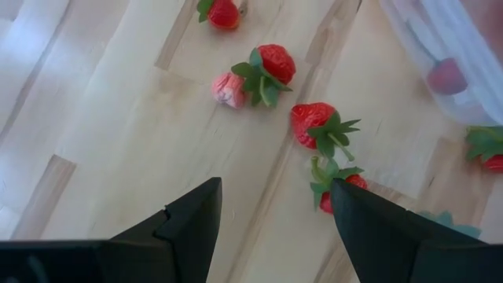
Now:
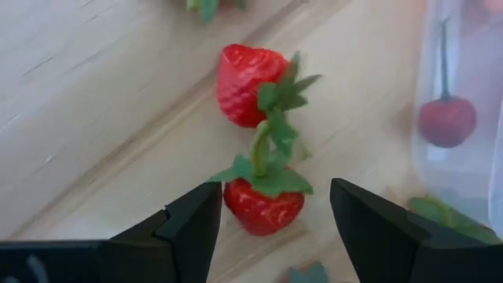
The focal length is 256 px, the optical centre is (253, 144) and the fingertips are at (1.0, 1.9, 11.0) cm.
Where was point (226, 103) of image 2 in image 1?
[302, 137]
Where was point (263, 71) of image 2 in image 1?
[318, 115]
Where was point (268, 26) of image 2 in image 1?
[305, 89]
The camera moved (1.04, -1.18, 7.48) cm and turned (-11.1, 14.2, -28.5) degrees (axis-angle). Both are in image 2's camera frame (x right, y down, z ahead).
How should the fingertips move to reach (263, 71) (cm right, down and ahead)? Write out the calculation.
Same point in image 1: (318, 115)
Lens distortion: small
With the camera's turn undone = (318, 115) rotated by (11.1, -14.2, 28.5) degrees = (274, 86)
Shift in y = 86 - 71 = 15 px
Pixels from centre = 86 - 144 = -58 px
Depth = (focal length · move down - pixels from centre · move ahead) / shift = (256 · (-1.18) - (-58) · 7.48) / 15 = (-302.08 - (-433.84)) / 15 = 131.76 / 15 = 8.8 cm
Right of the camera = (x - centre x) · depth / focal length = (263 - 253) · 8.8 / 256 = 0.3 cm
Down from the camera = (y - centre y) · depth / focal length = (71 - 144) · 8.8 / 256 = -2.5 cm
From the fingertips = (right, down, depth) - fingertips = (0.3, -2.5, 8.8) - (1.0, 1.9, 11.0) = (-0.7, -4.4, -2.2) cm
Would the fingertips close on that exact spot? no
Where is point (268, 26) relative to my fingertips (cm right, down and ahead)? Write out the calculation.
Same point in image 1: (305, 89)
Lens distortion: small
With the camera's turn undone = (305, 89) rotated by (11.1, -14.2, 28.5) degrees = (277, 56)
Shift in y = 56 - 26 = 30 px
Pixels from centre = 56 - 144 = -88 px
Depth = (focal length · move down - pixels from centre · move ahead) / shift = (256 · (-1.18) - (-88) · 7.48) / 30 = (-302.08 - (-658.24)) / 30 = 356.16 / 30 = 11.9 cm
Right of the camera = (x - centre x) · depth / focal length = (268 - 253) · 11.9 / 256 = 0.7 cm
Down from the camera = (y - centre y) · depth / focal length = (26 - 144) · 11.9 / 256 = -5.5 cm
From the fingertips = (right, down, depth) - fingertips = (0.7, -5.5, 11.9) - (1.0, 1.9, 11.0) = (-0.3, -7.4, 0.9) cm
Would the fingertips close on that exact spot? no
